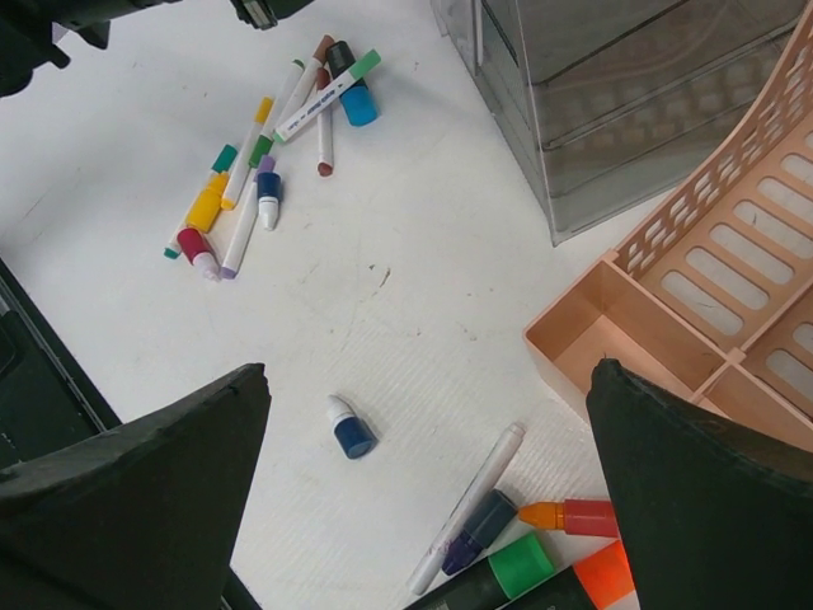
> With zero at the image's left edge, would a horizontal ruler reading at the small blue cap @ (358, 104) exceed one at the white pen @ (497, 460)?
Options: yes | no
no
> Sweeping a vertical line from the image's left edge toward its right, would it reach the small blue cap @ (358, 104) before the white pen @ (497, 460)?
Options: no | yes
yes
> Which half of the frame is the better place to drop a tool that must not touch the part of the peach file rack @ (736, 299), right or left?
Options: left | right
left
